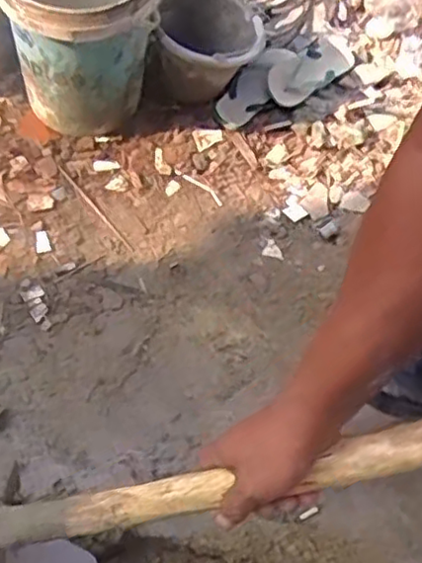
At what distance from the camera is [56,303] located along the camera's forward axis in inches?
49.25

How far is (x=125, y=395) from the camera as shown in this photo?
3.889 feet

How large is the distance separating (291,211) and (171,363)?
1.448ft

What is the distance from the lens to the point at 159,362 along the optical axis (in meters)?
1.23

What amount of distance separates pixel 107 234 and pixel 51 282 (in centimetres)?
15.6

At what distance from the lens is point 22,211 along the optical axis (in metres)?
1.34

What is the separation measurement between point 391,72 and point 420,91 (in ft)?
0.27

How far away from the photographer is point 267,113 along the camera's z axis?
60.38 inches

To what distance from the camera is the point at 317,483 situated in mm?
557

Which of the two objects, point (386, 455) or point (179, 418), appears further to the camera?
point (179, 418)

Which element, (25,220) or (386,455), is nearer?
(386,455)

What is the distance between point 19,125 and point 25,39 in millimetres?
257

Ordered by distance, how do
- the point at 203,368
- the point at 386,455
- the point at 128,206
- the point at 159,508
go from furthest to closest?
the point at 128,206 > the point at 203,368 > the point at 159,508 > the point at 386,455

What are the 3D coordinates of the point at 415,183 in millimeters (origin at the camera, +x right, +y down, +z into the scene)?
(126, -61, 430)

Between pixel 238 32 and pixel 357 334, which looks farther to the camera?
pixel 238 32

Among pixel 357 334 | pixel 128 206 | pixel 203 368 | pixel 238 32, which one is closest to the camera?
pixel 357 334

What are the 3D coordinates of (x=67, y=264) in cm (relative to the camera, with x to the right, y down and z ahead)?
(-28.3, -3.4, 129.9)

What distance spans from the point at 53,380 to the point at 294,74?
89.0 centimetres

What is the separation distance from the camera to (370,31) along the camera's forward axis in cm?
172.7

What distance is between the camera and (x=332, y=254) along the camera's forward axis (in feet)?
4.63

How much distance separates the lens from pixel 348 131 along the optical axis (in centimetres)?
153.3

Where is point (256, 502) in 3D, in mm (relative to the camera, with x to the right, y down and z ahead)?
(37, 182, 553)

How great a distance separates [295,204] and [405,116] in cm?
39.7
